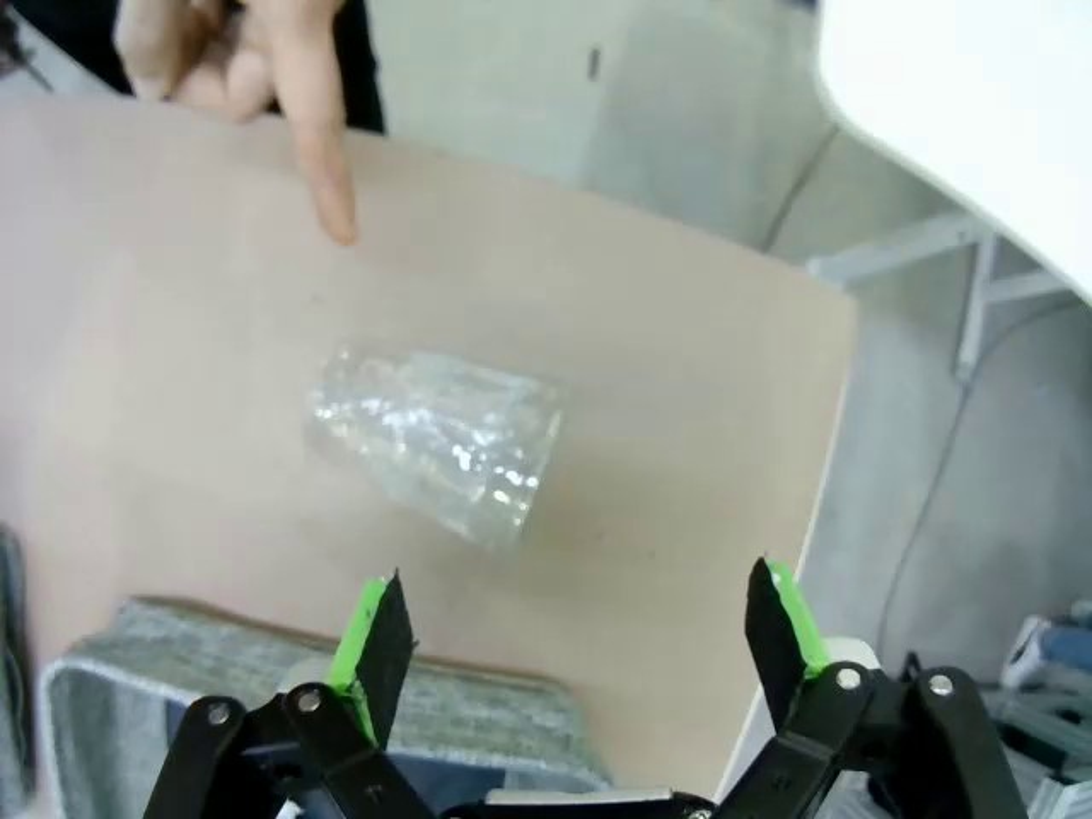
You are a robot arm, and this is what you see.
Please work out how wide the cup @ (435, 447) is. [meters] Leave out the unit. 0.080
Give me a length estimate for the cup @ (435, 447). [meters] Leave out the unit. 0.127
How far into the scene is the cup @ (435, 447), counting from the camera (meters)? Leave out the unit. 0.315
